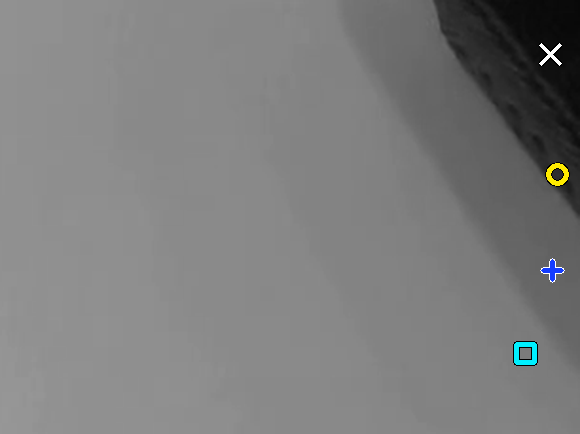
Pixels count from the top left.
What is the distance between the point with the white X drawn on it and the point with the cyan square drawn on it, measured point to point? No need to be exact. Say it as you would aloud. Seven inches
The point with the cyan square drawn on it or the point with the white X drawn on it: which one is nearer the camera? The point with the cyan square drawn on it
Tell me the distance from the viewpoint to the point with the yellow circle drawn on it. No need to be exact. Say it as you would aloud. Twenty inches
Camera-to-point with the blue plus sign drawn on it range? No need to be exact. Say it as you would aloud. Nineteen inches
